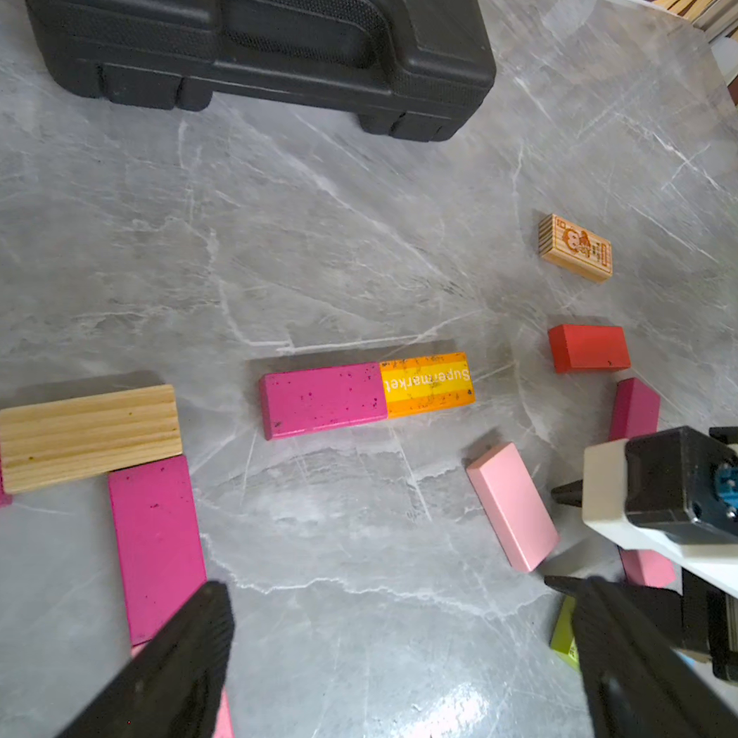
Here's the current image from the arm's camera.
By how much should the gripper move forward to bring its tips level with the plain wood block at pixel (79, 437)?
That'd be 86 millimetres.
Work out how much the end effector should move sideways and vertically to point at the black case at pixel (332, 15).
Slide 38 millimetres left and 119 millimetres up.
can u tell if the red block at pixel (585, 347) is left or right of gripper
Right, as far as I can tell.
How much approach distance remains between the fingertips and the red block at pixel (585, 347)?
226 millimetres ahead.
From this vantage point, how far off is the black case?
Around 257 millimetres.
Is the gripper more to the left than the plain wood block at pixel (79, 437) is? (Y/N)
N
